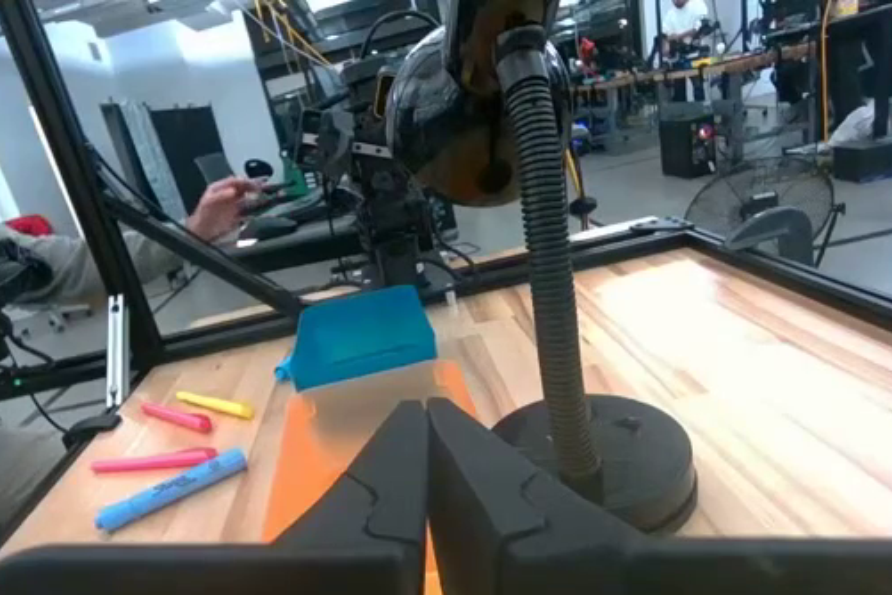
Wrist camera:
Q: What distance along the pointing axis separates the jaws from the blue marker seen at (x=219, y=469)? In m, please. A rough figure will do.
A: Roughly 0.30 meters
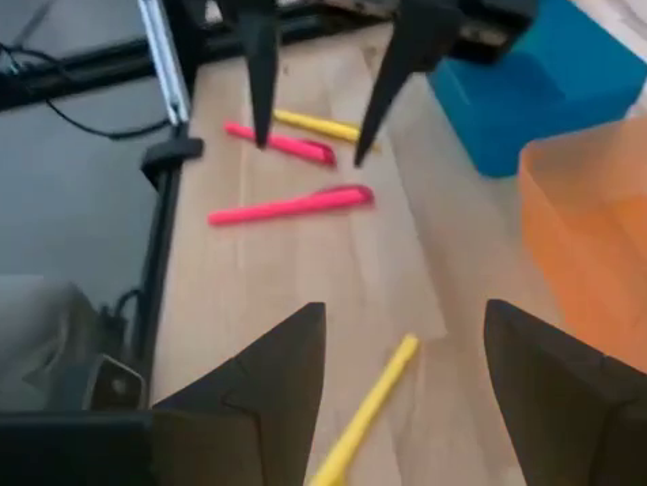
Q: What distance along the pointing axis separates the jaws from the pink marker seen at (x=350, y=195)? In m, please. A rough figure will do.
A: Roughly 0.25 meters
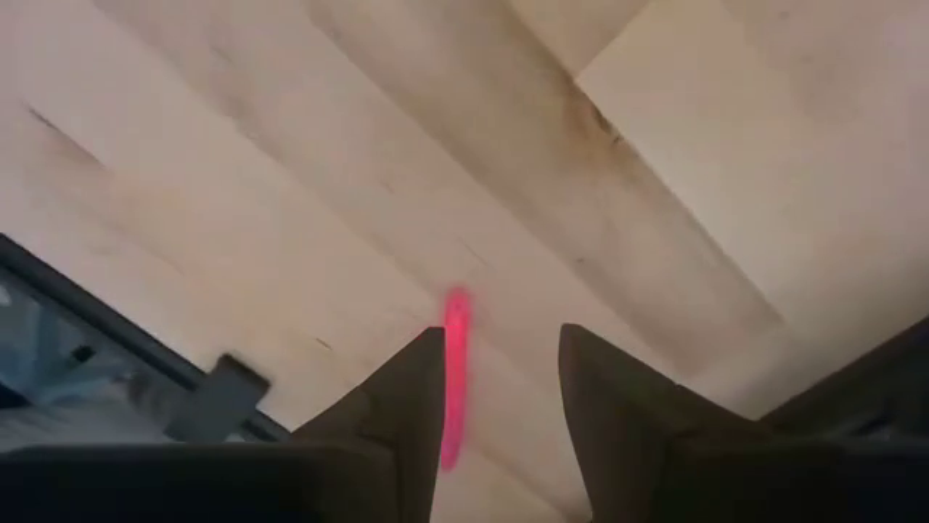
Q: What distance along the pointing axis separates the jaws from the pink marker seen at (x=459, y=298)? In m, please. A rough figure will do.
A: Roughly 0.08 meters
